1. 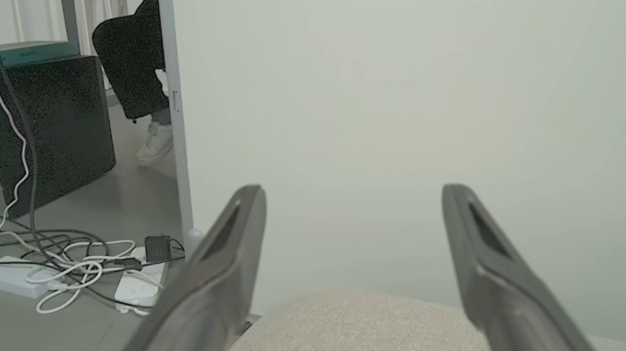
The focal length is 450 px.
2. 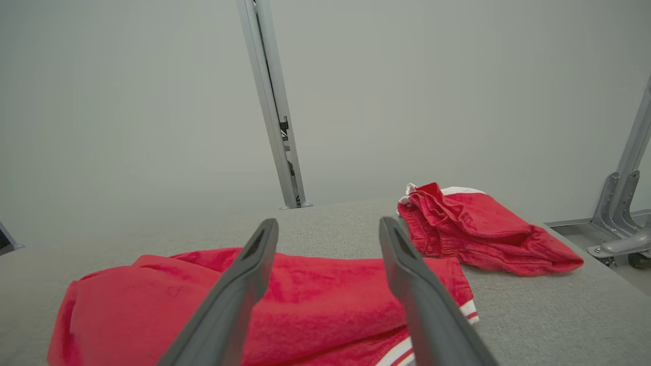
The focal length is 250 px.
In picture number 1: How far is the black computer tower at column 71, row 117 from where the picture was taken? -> From where the picture was taken, the black computer tower at column 71, row 117 is about 1.6 m away.
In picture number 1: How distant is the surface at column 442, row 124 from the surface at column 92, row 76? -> The distance from the surface at column 92, row 76 to the surface at column 442, row 124 is 1.5 m.
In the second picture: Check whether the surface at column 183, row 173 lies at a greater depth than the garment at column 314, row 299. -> Yes.
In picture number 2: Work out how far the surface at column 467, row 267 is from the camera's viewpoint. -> From where the picture was taken, the surface at column 467, row 267 is about 0.3 m away.
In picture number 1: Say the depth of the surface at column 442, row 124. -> The range from the camera to the surface at column 442, row 124 is 0.6 m.
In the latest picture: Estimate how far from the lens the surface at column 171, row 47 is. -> The surface at column 171, row 47 lies at roughly 0.6 m from the camera.
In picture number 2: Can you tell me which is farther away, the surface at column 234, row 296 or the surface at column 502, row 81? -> Between the surface at column 234, row 296 and the surface at column 502, row 81, the greater distance from the camera belongs to the surface at column 502, row 81.
